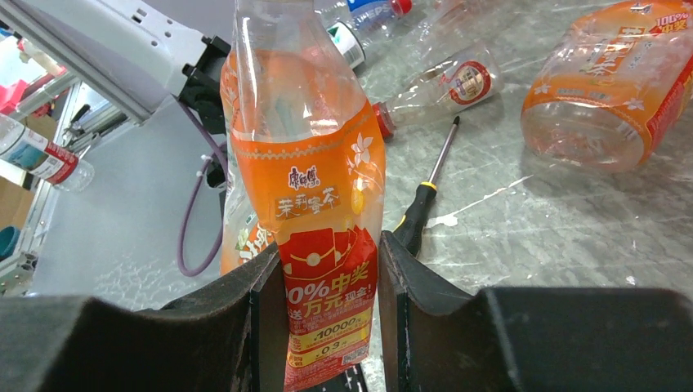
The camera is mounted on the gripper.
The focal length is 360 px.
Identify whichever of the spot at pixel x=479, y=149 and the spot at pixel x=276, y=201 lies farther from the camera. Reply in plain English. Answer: The spot at pixel x=479, y=149 sits farther back.
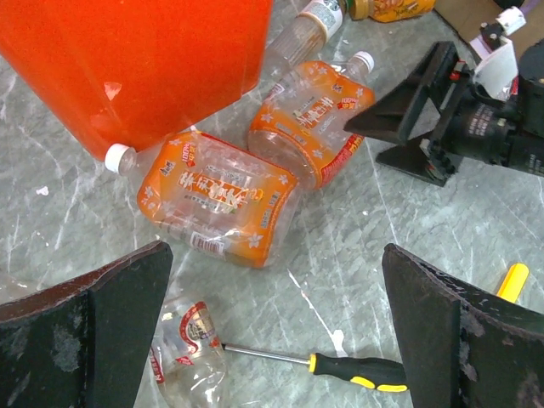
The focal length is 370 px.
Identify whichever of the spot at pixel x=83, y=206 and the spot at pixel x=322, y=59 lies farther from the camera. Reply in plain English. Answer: The spot at pixel x=322, y=59 sits farther back.
